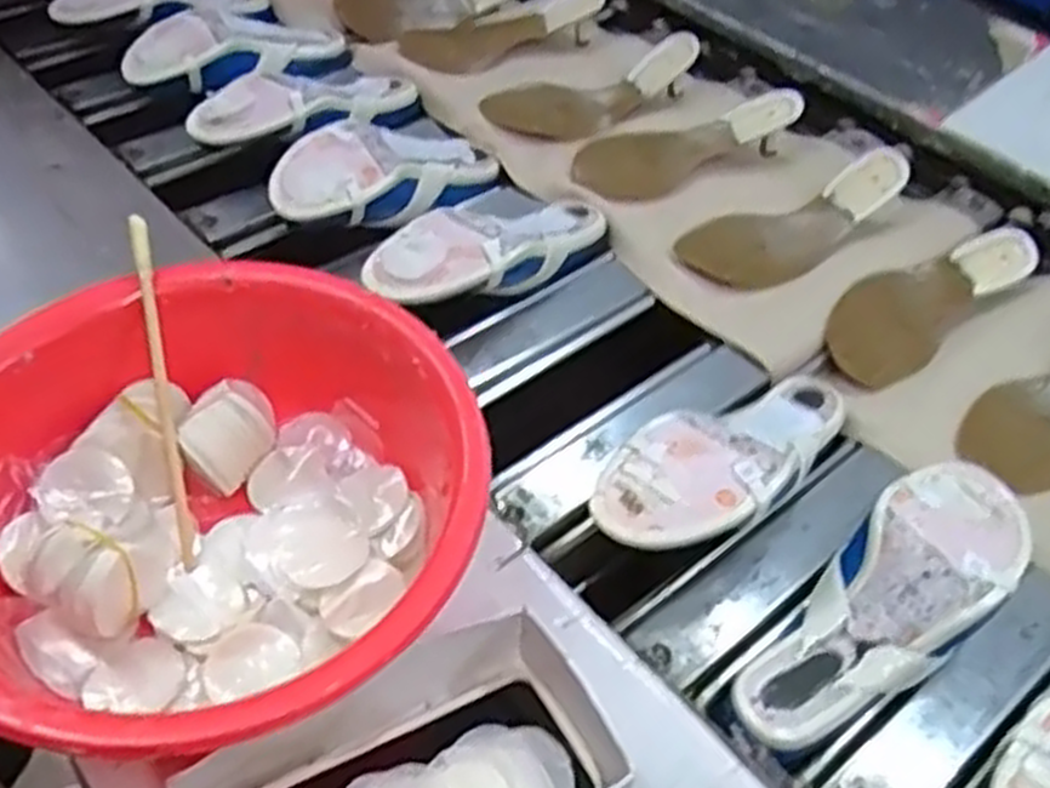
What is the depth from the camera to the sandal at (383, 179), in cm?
83.6
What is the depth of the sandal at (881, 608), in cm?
56.6
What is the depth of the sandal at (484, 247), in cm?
76.5
